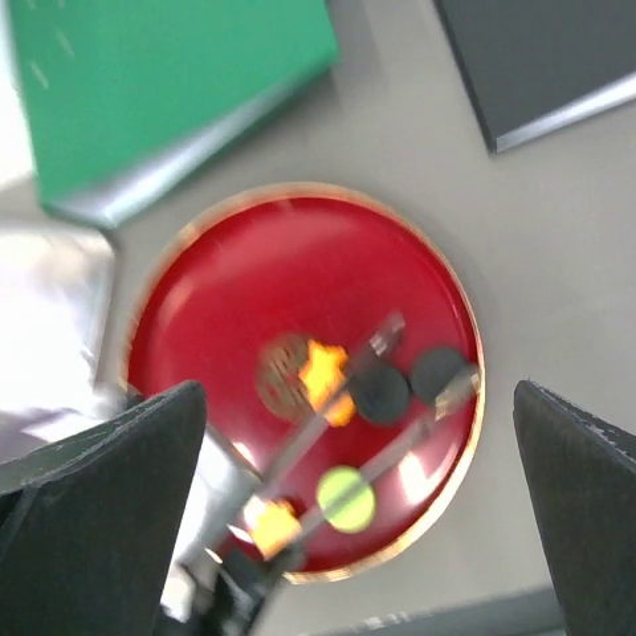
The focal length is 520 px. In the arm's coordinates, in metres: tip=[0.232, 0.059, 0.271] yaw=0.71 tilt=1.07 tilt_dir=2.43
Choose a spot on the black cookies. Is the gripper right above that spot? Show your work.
Black cookies: at (378, 394)
Where the gripper would land: (451, 406)
Gap right in the picture ~ -0.055 m
Gap up in the picture ~ 0.009 m
Picture right, in the arm's axes = (cos(yaw), sin(yaw)) = (cos(0.71), sin(0.71)) = (0.758, 0.652)
Picture up, in the arm's axes = (-sin(yaw), cos(yaw)) = (-0.652, 0.758)
Move = gap right * picture right + gap up * picture up = -0.055 * (0.758, 0.652) + 0.009 * (-0.652, 0.758) = (-0.048, -0.029) m
New position = tip + move = (0.232, 0.059) + (-0.048, -0.029) = (0.184, 0.030) m
Distance to move = sqrt((-0.048)**2 + (-0.029)**2) = 0.056 m
Lined up (within 0.02 m)? 0.056 >= 0.02, so no
